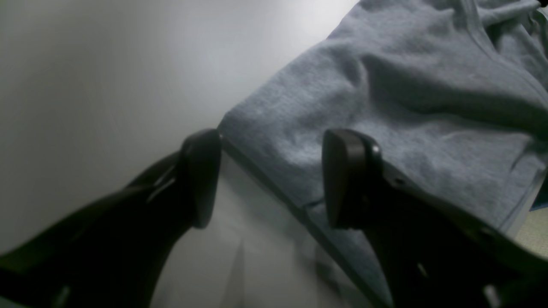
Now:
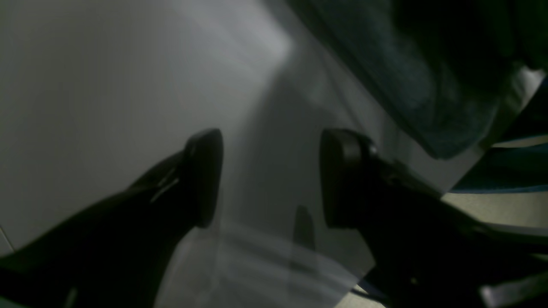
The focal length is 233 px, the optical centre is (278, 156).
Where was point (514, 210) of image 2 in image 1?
out of view
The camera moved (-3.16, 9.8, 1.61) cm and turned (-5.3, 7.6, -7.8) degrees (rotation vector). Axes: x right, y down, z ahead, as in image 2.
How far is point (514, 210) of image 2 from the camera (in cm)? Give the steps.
In image 1: out of view, so can't triangulate
Depth ≈ 122.1 cm
